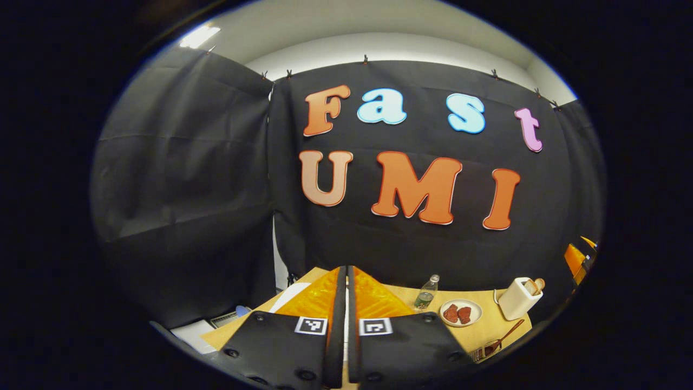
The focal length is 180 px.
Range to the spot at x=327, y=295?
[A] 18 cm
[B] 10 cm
B

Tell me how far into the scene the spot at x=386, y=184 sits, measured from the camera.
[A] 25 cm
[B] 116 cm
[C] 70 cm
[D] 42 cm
C

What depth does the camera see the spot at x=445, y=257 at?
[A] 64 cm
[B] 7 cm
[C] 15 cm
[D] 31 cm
A

